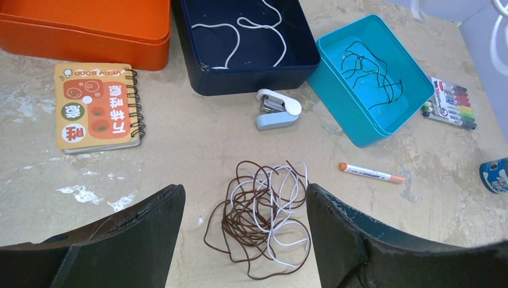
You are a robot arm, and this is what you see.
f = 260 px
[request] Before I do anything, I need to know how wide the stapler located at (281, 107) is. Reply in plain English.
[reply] Maybe 2.3 in.
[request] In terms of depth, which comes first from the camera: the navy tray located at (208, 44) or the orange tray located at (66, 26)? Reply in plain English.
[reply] The orange tray is in front.
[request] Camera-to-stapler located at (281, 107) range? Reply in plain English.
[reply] Around 14.5 in.
